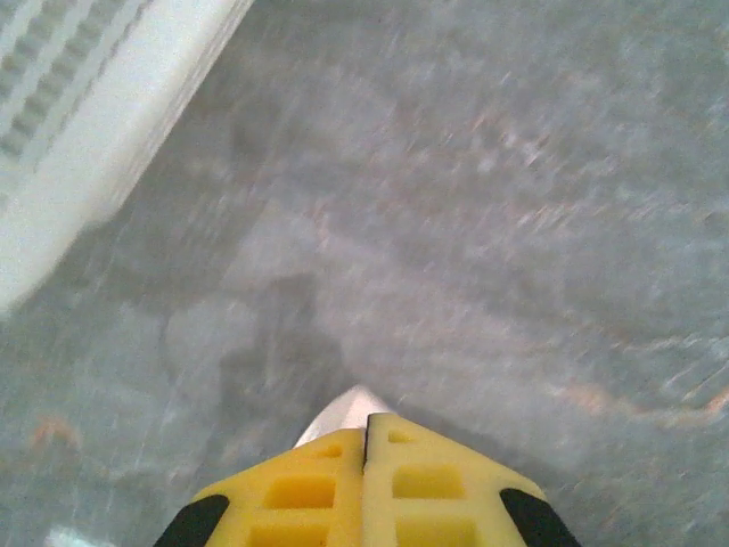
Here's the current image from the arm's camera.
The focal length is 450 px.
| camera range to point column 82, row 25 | 186mm |
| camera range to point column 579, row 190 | 224mm |
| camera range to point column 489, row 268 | 214mm |
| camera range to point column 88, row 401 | 182mm |
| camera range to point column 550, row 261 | 219mm |
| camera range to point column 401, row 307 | 206mm |
